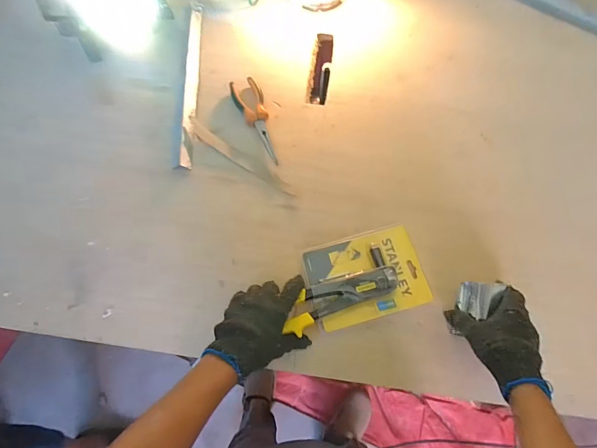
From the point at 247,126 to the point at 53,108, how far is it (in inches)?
19.67

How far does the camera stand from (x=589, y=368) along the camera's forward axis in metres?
0.554

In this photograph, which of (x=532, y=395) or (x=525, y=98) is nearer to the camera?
(x=532, y=395)

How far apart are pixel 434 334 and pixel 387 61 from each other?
1.752 ft

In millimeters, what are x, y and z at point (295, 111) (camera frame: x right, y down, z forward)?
(-6, -215, 685)

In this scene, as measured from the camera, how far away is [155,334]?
0.546 metres

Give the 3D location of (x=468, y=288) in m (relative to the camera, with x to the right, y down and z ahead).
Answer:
(0.257, 0.097, 0.542)

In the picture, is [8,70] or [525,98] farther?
[8,70]

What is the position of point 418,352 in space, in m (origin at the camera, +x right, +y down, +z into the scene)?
(0.187, 0.200, 0.558)

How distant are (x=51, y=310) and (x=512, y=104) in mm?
863

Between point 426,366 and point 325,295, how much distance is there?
0.190 meters

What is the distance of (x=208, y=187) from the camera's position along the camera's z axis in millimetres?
622

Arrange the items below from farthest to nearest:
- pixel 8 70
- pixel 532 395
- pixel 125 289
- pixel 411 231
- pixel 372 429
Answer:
pixel 372 429, pixel 8 70, pixel 411 231, pixel 125 289, pixel 532 395

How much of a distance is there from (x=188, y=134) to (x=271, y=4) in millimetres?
356

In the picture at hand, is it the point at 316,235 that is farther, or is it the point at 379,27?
the point at 379,27

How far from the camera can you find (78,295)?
57.3 cm

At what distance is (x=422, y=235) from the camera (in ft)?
2.006

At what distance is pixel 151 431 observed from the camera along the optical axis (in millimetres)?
331

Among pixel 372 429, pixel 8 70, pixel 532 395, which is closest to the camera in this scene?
pixel 532 395

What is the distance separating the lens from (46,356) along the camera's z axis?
1.222m

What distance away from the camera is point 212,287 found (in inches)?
22.52

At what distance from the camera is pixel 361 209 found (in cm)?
64.0

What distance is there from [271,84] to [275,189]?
22.3 cm
